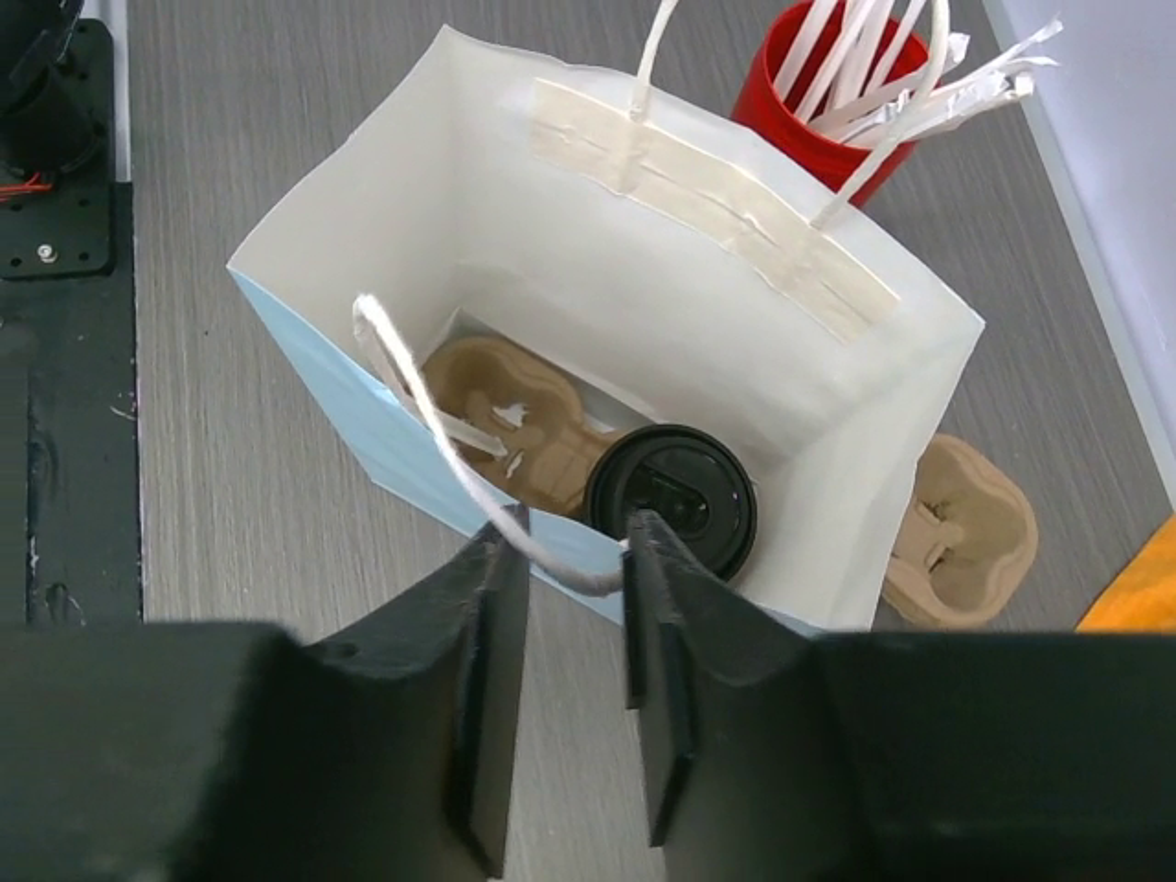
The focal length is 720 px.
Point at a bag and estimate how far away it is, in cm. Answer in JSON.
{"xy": [533, 201], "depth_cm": 30.8}
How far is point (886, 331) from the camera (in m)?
0.263
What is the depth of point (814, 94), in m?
0.433
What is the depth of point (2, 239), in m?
0.457
